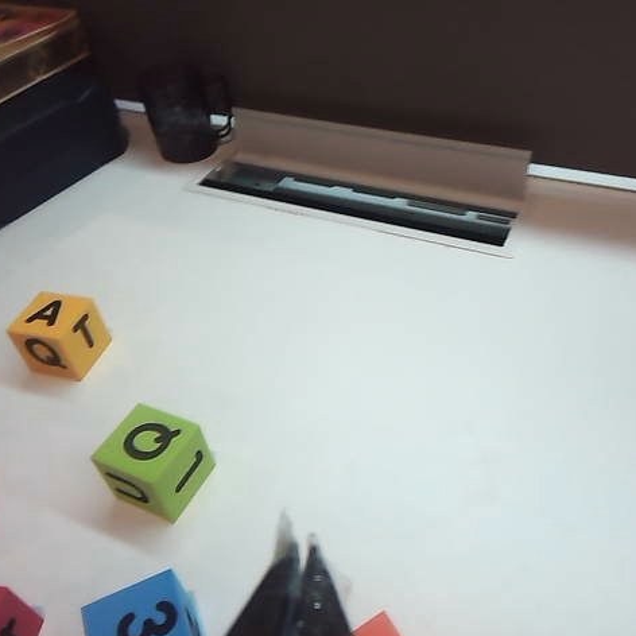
Input: With y measured upward from the image's bottom edge, which of the lime-green block near 154,461 or the blue block near 148,613 comes first when sorting by y ascending? Format: JSON
Output: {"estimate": "the blue block"}
Input: From the camera's perspective, if the gripper moves sideways to knock the blue block near 148,613 aside, is the gripper side closest to the blue block near 148,613 its left or right? Format: JSON
Output: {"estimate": "left"}
Input: Suppose the image is mirrored top-to-bottom; is the blue block near 148,613 then positioned lower in it than the lime-green block near 154,461? Format: JSON
Output: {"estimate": "no"}
